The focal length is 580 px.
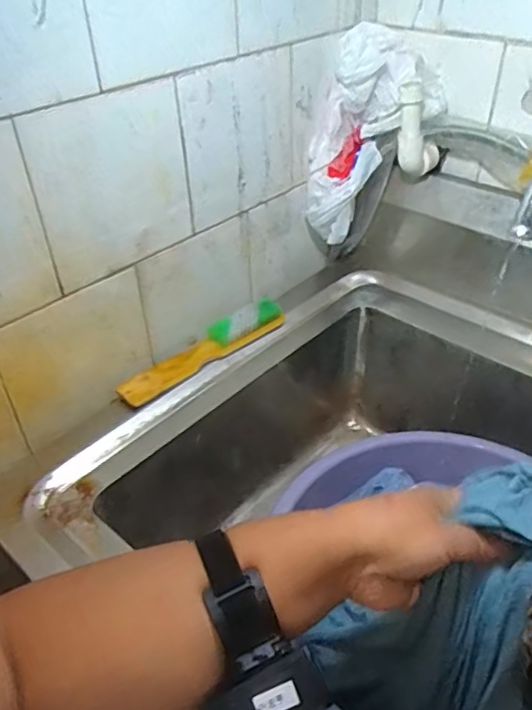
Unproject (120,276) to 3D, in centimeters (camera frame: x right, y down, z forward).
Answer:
(-13.6, -7.2, 54.7)

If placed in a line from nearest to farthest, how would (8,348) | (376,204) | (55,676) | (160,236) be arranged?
(55,676) < (8,348) < (160,236) < (376,204)

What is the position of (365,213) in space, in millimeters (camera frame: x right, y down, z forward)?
(124, -176, 731)

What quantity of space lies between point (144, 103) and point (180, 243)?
0.14m

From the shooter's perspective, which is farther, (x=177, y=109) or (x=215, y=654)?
(x=177, y=109)

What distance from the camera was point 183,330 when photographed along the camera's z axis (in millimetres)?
628

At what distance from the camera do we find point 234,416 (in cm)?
61.0

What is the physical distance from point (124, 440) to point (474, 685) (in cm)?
34.5

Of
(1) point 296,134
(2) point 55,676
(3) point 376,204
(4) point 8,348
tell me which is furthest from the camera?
(3) point 376,204

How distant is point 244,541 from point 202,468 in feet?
0.84

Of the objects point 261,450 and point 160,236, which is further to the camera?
point 261,450

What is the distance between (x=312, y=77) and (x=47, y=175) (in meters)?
0.31

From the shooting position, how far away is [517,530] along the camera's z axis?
14.10 inches

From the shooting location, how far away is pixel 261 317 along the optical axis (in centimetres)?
65.1

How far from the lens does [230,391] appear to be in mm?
591

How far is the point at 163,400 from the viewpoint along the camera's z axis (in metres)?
0.57

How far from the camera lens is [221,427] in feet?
1.97

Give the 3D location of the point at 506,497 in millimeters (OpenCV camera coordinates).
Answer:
(154, 92, 374)

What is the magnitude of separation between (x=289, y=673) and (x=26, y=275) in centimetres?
35.2

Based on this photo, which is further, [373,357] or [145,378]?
[373,357]

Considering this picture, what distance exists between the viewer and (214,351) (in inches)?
24.35

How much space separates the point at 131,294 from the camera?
564 millimetres

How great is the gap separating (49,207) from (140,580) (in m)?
0.30
